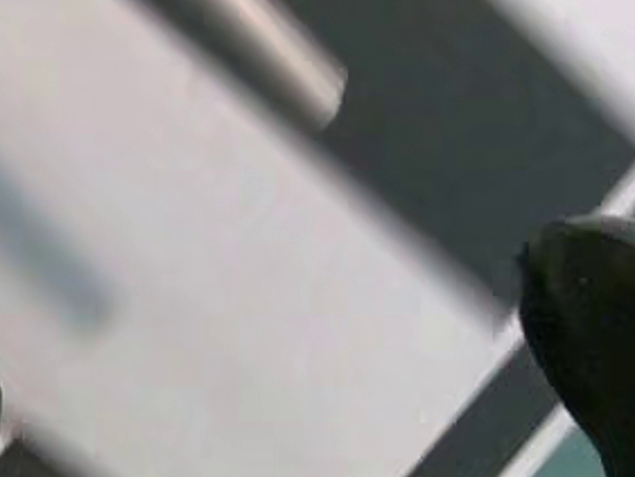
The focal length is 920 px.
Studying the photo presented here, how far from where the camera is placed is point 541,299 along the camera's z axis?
104mm

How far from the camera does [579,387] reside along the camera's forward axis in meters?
0.10

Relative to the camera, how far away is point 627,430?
90 millimetres

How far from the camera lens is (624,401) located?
0.292 feet

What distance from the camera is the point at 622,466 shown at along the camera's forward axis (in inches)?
3.66

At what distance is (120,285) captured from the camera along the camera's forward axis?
0.73 metres

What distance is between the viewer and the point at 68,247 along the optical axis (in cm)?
71.8

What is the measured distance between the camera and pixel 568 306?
0.321 feet

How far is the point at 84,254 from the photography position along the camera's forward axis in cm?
72.1
